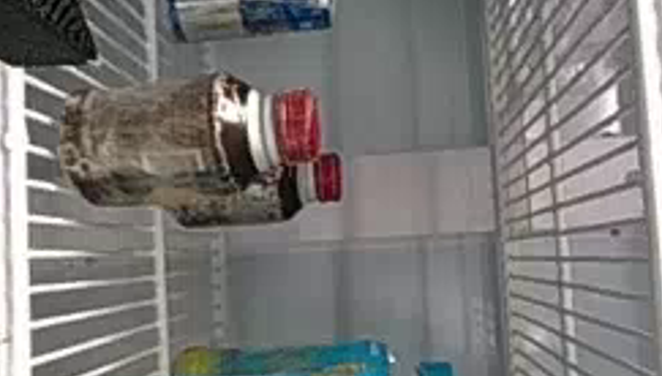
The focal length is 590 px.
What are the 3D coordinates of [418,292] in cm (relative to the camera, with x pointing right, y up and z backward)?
(8.6, -10.5, -58.6)

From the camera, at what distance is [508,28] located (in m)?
0.527

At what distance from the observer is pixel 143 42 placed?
435 mm

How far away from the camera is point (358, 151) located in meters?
0.602

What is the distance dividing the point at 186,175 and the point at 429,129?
0.353m

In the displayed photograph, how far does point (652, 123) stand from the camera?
9.43 inches

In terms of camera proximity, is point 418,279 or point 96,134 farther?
point 418,279

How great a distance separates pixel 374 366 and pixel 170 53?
0.292 meters

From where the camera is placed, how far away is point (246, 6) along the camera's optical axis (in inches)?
17.78

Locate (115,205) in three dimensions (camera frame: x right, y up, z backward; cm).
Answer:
(-11.7, -1.0, -31.7)

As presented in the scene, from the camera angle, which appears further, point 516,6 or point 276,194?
point 516,6

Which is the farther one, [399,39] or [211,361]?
[399,39]

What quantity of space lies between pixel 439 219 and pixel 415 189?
37 millimetres

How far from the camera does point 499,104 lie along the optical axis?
0.563 m

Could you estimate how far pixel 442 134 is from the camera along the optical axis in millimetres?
596

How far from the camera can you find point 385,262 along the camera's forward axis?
593mm

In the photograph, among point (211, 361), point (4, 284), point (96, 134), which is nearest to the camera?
point (4, 284)

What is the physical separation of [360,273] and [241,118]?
13.08 inches

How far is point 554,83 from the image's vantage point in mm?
402

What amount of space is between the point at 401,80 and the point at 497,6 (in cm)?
11.1

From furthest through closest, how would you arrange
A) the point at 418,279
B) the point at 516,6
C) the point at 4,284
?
the point at 418,279
the point at 516,6
the point at 4,284

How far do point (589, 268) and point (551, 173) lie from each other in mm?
211

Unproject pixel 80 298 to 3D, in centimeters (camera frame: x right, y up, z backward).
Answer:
(-23.6, -10.4, -54.3)
